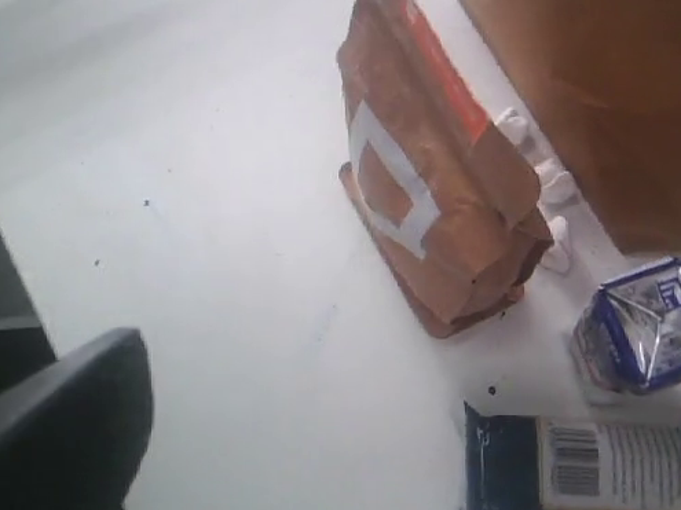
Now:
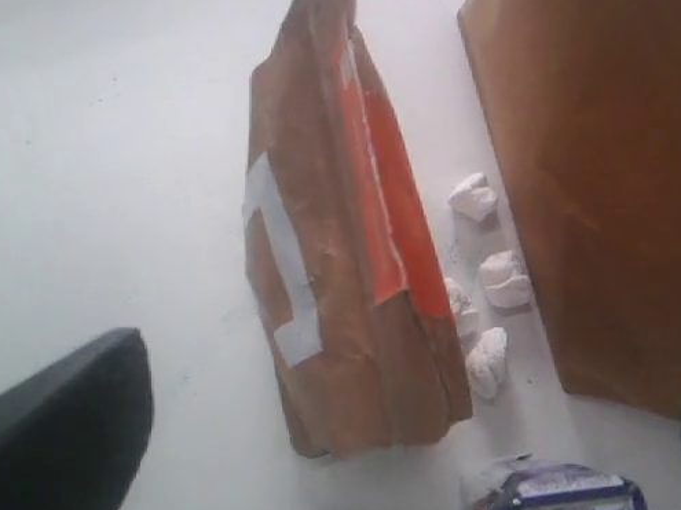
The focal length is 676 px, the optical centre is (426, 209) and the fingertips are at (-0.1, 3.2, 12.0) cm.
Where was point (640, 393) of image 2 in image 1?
out of view
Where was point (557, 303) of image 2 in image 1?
[596, 182]
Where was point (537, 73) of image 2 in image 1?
[532, 8]
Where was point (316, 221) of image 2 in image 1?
[412, 130]
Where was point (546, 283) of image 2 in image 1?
[584, 172]
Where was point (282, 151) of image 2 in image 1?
[375, 94]
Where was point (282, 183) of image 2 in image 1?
[380, 116]
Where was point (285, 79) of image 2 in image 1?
[364, 44]
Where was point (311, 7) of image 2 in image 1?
out of view
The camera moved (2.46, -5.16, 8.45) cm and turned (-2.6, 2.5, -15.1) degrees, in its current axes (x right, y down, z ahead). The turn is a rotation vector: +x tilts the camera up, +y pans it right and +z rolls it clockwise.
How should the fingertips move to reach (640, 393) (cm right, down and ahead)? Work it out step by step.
In image 1: out of view, so can't triangulate
Depth by eye ≈ 29.8 cm
Right of the camera = (x - centre x) · depth / focal length = (640 - 426) · 29.8 / 676 = 9.4 cm
Down from the camera = (y - centre y) · depth / focal length = (393 - 209) · 29.8 / 676 = 8.1 cm
From the fingertips = (right, down, depth) - fingertips = (9.4, 8.1, 29.8) - (-0.1, 3.2, 12.0) = (9.5, 4.9, 17.8) cm
Would the fingertips close on that exact spot? no
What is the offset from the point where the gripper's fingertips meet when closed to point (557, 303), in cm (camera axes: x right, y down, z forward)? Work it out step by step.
In image 1: (596, 182)
Lens distortion: small
With the camera's turn undone = (596, 182) rotated by (2.6, -2.5, 15.1) degrees = (571, 193)
Shift in y = 193 - 303 = -110 px
Pixels from centre = 193 - 209 = -16 px
Depth = (focal length · move down - pixels from centre · move ahead) / shift = (676 · (-5.16) - (-16) · 8.45) / (-110) = (-3488.16 - (-135.2)) / (-110) = -3352.96 / (-110) = 30.5 cm
Right of the camera = (x - centre x) · depth / focal length = (557 - 426) · 30.5 / 676 = 5.9 cm
Down from the camera = (y - centre y) · depth / focal length = (303 - 209) · 30.5 / 676 = 4.2 cm
From the fingertips = (right, down, depth) - fingertips = (5.9, 4.2, 30.5) - (-0.1, 3.2, 12.0) = (6.0, 1.0, 18.5) cm
Would the fingertips close on that exact spot? no
